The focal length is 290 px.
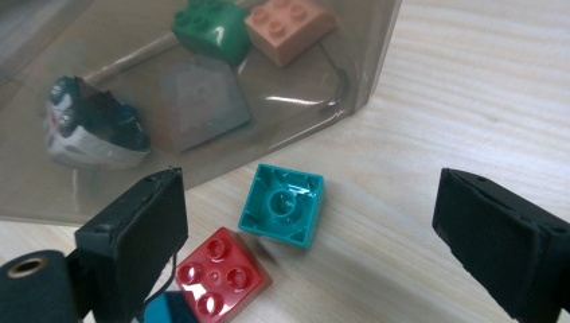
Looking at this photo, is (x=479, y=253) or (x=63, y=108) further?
(x=63, y=108)

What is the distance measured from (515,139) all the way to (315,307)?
12.6 centimetres

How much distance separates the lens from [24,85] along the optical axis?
0.785 ft

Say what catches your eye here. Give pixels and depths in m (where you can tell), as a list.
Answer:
- upturned teal brick (282, 205): 0.137 m
- small toy car (94, 124): 0.149 m
- peach brick (289, 20)
- red brick (219, 273): 0.127 m
- green brick (211, 26)

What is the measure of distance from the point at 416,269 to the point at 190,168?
0.13 m

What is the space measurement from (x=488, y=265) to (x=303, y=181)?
7.9cm

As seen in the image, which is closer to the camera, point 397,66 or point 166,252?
point 166,252

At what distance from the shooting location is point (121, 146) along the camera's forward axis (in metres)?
0.15

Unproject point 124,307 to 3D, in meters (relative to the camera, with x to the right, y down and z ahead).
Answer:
(-0.035, 0.032, 0.063)

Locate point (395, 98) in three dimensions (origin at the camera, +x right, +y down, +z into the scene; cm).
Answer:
(6.3, -3.6, 16.4)

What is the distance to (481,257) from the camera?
0.07m

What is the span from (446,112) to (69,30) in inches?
12.06

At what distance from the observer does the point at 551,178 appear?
0.434ft

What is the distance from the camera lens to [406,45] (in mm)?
176

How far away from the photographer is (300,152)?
163 mm

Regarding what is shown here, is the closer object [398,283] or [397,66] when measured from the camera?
[398,283]

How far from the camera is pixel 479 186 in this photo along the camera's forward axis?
0.256 feet

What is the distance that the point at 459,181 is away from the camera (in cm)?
8.2
